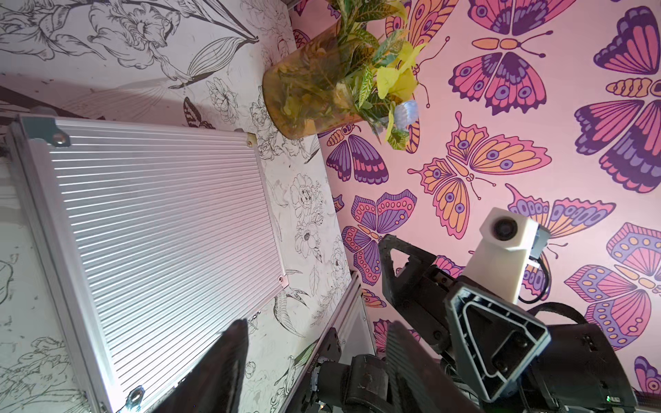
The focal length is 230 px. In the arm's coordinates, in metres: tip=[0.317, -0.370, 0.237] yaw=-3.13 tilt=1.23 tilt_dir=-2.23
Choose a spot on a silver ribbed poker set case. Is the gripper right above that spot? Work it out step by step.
Silver ribbed poker set case: at (145, 204)
Where the gripper would land: (127, 317)
Offset right in the image ~ -0.008 m (measured in the arm's xy plane; from this camera angle, the point appears right of the landing spot)
Offset up in the image ~ 0.083 m
Image right, in the arm's axes = (cos(yaw), sin(yaw)) = (cos(-3.13), sin(-3.13)) = (-1.000, -0.012)
Image up, in the arm's axes = (-sin(yaw), cos(yaw)) = (0.012, -1.000)
Move = offset right * image right + offset up * image up = -0.008 * (-1.000, -0.012) + 0.083 * (0.012, -1.000) = (0.009, -0.083) m
Target = tip + move = (0.317, -0.370) + (0.009, -0.083) = (0.326, -0.453) m
Distance to move = sqrt(0.009**2 + (-0.083)**2) = 0.083 m
Lined up (within 0.02 m)? 0.083 >= 0.02, so no
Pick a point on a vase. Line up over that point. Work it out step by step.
Vase: at (308, 99)
Where the gripper would land: (127, 317)
Offset right in the image ~ 0.173 m
Offset up in the image ~ 0.315 m
Image right, in the arm's axes = (cos(yaw), sin(yaw)) = (cos(-3.13), sin(-3.13)) = (-1.000, -0.012)
Image up, in the arm's axes = (-sin(yaw), cos(yaw)) = (0.012, -1.000)
Move = offset right * image right + offset up * image up = 0.173 * (-1.000, -0.012) + 0.315 * (0.012, -1.000) = (-0.169, -0.317) m
Target = tip + move = (0.317, -0.370) + (-0.169, -0.317) = (0.148, -0.687) m
Distance to move = sqrt((-0.169)**2 + (-0.317)**2) = 0.359 m
Already lined up (within 0.02 m)? 0.359 >= 0.02, so no
